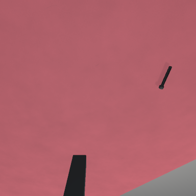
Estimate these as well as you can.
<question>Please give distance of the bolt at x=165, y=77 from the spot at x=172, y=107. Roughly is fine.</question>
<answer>around 6 cm</answer>
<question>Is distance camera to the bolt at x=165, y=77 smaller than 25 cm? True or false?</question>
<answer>true</answer>
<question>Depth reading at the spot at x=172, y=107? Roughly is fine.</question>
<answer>around 24 cm</answer>
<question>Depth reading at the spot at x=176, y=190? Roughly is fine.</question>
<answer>around 194 cm</answer>
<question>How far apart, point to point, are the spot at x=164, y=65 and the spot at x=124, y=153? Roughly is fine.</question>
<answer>around 21 cm</answer>
